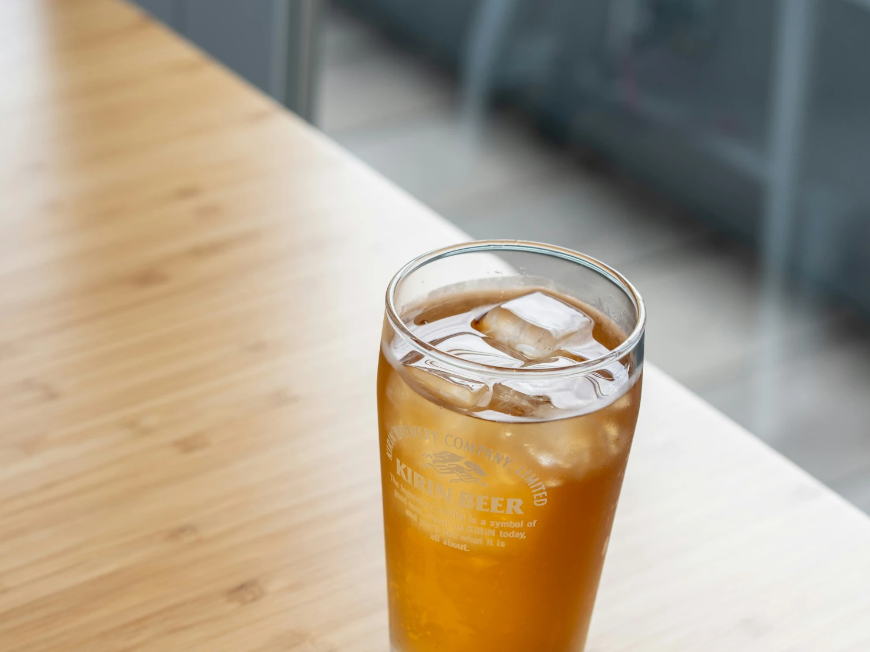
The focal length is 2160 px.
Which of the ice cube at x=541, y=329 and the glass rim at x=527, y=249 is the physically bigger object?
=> the glass rim
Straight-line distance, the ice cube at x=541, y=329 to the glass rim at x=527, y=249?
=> 31 millimetres
